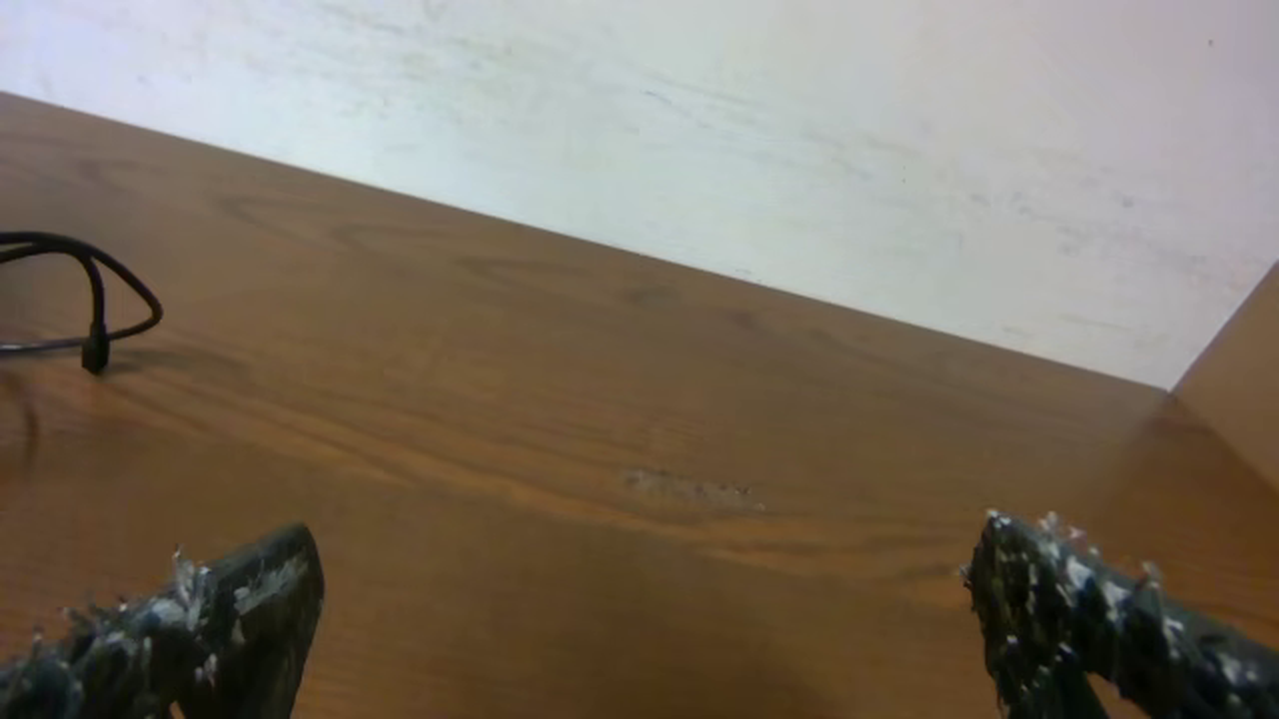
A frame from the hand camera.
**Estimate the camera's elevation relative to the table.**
The camera is at 24.0 cm.

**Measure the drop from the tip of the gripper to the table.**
I'd estimate 16.1 cm.

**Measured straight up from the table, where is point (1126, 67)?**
Its height is 24.4 cm.

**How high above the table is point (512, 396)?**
It's 0.0 cm up.

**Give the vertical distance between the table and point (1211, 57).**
Its height is 26.4 cm.

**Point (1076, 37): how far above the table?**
Its height is 25.4 cm.

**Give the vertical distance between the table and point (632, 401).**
It's 0.0 cm up.

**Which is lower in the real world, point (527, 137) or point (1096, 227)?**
It's point (527, 137).

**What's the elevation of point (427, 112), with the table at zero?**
It's 7.8 cm up.

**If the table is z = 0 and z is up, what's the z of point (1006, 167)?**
Its height is 15.4 cm.

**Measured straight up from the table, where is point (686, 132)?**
Its height is 11.5 cm.

